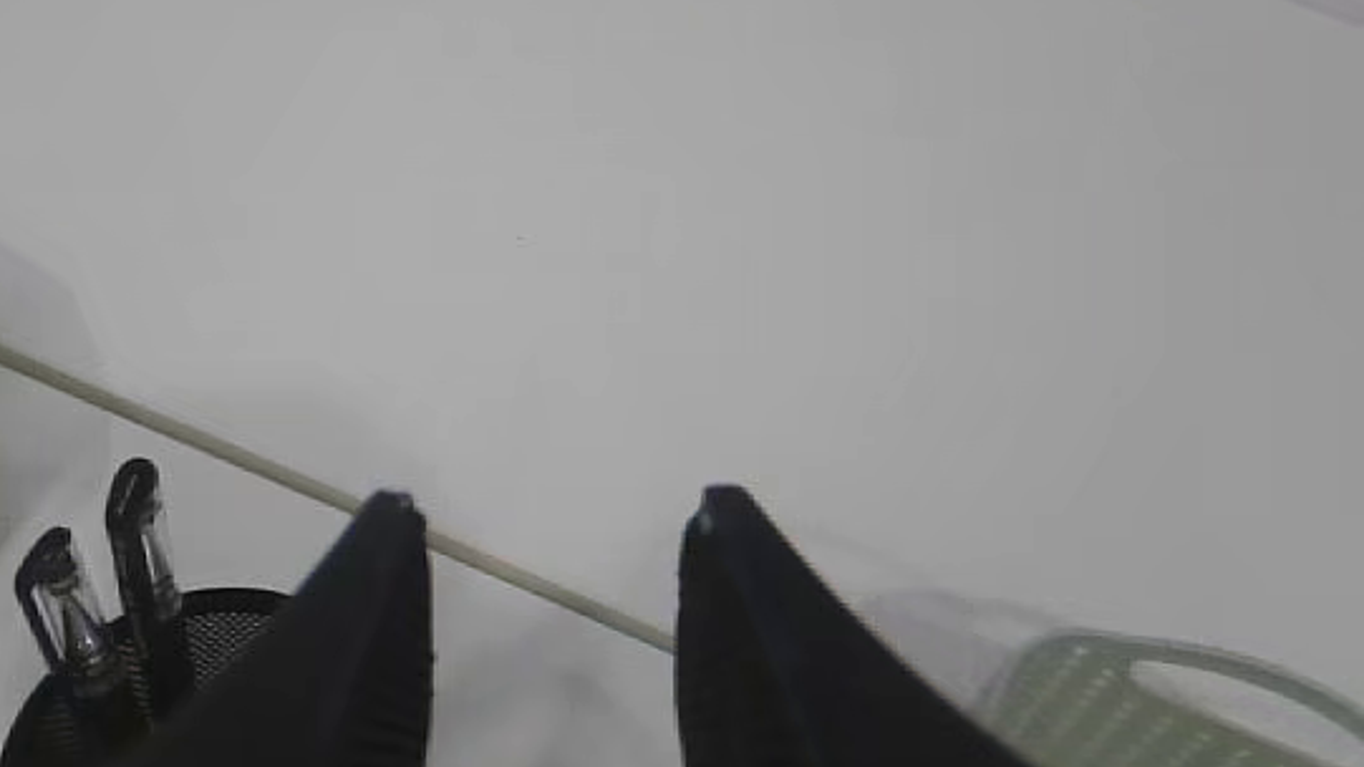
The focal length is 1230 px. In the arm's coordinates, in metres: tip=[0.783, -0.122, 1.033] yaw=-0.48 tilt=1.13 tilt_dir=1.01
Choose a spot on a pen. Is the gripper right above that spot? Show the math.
Pen: pixel (61, 609)
Spot straight below the gripper: below the picture
Offset right in the picture ≈ -0.073 m
Offset up in the picture ≈ 0.053 m
Picture right, in the arm's axes = (cos(yaw), sin(yaw)) = (cos(-0.48), sin(-0.48)) = (0.887, -0.462)
Picture up, in the arm's axes = (-sin(yaw), cos(yaw)) = (0.462, 0.887)
Move = offset right · picture right + offset up · picture up = -0.073 · (0.887, -0.462) + 0.053 · (0.462, 0.887) = (-0.040, 0.081) m
Goal = tip + move = (0.783, -0.122) + (-0.040, 0.081) = (0.743, -0.041) m
Length of the move = √((-0.040)² + 0.081²) = 0.090 m
Lined up (within 0.02 m)? 0.090 ≥ 0.02, so no
